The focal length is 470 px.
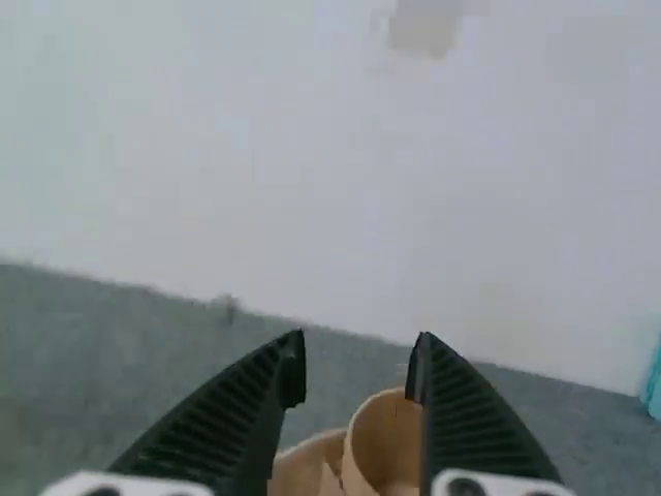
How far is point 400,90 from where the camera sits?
0.433m

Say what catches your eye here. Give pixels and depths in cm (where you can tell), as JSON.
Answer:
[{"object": "cup", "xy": [380, 444]}, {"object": "pale wall", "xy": [309, 133], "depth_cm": 47.2}]

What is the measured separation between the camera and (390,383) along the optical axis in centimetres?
46.9

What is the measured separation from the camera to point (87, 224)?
0.585 m

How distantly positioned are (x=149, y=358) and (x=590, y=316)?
453mm

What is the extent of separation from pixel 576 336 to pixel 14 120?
0.667m

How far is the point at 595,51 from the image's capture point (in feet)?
1.247

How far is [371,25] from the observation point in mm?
413

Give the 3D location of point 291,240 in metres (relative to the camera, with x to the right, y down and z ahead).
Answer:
(-0.039, -0.003, 0.535)

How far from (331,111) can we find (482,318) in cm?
27.7

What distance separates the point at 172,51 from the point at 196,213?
175 millimetres

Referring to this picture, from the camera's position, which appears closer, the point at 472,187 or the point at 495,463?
the point at 495,463

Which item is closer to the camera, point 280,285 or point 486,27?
point 486,27

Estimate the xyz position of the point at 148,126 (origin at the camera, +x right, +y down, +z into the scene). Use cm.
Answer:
(-19.1, -12.5, 50.6)

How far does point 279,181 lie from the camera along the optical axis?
1.654 feet

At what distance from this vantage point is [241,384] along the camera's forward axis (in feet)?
0.329

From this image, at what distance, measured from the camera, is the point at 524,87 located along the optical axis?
0.408m
